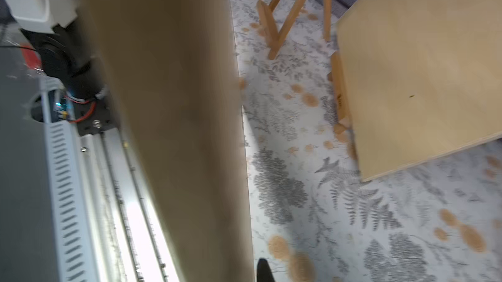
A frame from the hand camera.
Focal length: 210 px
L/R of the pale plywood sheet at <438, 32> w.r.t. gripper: right
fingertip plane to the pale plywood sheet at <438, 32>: 29.1 cm
